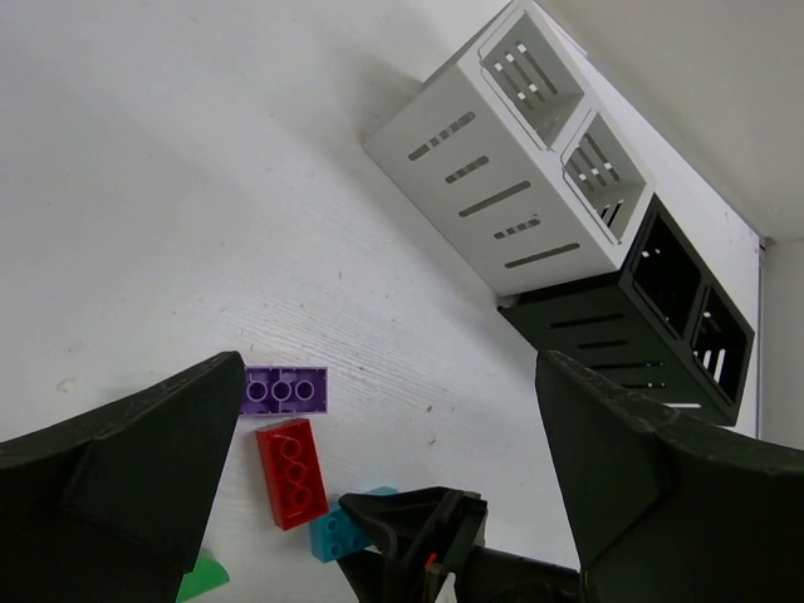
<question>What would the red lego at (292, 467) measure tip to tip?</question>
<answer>about 6.5 cm</answer>
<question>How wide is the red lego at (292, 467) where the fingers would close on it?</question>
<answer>about 3.5 cm</answer>
